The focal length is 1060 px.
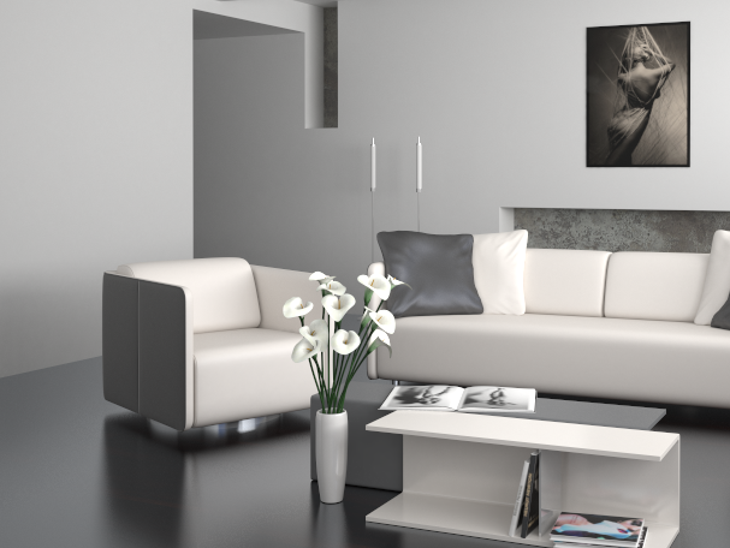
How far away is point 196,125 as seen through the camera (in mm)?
9144

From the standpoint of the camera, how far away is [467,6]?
7787 millimetres

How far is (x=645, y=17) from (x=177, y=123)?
3.30 metres

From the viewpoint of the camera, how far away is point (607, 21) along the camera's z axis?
7261 millimetres

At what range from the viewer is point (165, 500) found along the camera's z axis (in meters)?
3.85

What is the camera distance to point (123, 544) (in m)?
3.42

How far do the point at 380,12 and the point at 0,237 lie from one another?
3.51 meters

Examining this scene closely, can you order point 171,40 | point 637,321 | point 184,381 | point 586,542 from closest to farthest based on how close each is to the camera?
point 586,542
point 184,381
point 637,321
point 171,40

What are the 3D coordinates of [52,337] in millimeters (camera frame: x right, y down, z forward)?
(-1815, 357, 6430)

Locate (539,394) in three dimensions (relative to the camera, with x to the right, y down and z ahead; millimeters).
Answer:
(893, 616, 5432)

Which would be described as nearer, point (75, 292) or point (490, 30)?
point (75, 292)

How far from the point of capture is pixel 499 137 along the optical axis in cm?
776

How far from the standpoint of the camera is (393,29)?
8121mm

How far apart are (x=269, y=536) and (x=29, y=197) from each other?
3430 mm

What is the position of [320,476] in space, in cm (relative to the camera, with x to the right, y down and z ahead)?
(-15, 69, 376)

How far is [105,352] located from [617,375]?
2.43 meters

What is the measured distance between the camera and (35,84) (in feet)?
20.3

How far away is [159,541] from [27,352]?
3.14 m

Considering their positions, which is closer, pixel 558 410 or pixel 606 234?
pixel 558 410

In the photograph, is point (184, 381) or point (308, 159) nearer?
point (184, 381)

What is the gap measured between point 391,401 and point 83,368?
3.07 metres

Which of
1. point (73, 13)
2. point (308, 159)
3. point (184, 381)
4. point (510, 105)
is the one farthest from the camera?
point (308, 159)

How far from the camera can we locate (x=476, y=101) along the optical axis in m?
7.82
